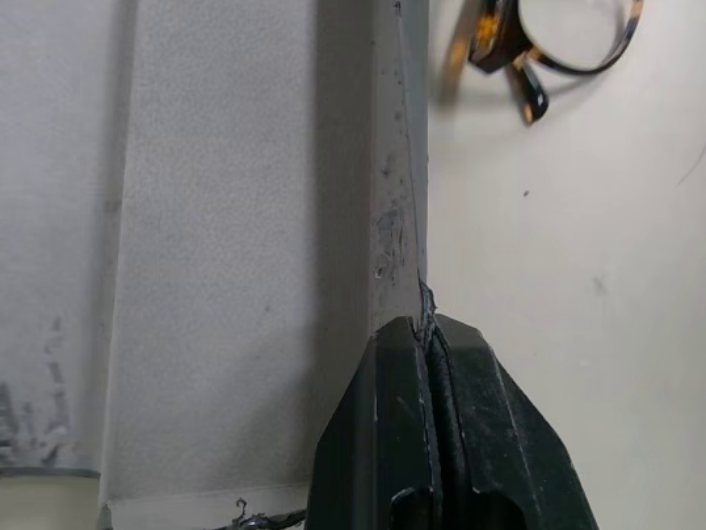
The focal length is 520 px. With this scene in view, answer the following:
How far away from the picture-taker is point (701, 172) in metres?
0.140

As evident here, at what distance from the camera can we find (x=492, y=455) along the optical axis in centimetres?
6.1

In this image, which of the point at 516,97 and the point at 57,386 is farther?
the point at 516,97

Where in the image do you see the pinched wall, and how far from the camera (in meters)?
[395,232], 0.107 meters

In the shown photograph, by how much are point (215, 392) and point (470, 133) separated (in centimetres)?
9.3

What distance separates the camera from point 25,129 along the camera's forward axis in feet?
0.407

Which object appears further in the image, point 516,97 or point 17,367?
point 516,97

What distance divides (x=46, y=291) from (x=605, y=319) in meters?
0.136

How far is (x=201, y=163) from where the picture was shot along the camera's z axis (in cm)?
12.0

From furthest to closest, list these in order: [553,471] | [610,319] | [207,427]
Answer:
1. [610,319]
2. [207,427]
3. [553,471]

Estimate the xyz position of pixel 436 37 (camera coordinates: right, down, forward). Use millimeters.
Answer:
(23, -62, 143)

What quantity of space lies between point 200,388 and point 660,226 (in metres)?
0.125

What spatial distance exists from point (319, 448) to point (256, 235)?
6.4 cm

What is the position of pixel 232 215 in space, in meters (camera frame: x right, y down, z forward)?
(-0.027, -0.011, 0.118)

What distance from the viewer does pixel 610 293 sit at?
0.134 metres

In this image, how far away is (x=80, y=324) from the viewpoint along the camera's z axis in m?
0.114

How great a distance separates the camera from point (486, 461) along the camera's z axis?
0.060 meters

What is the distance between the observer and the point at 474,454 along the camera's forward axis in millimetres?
61
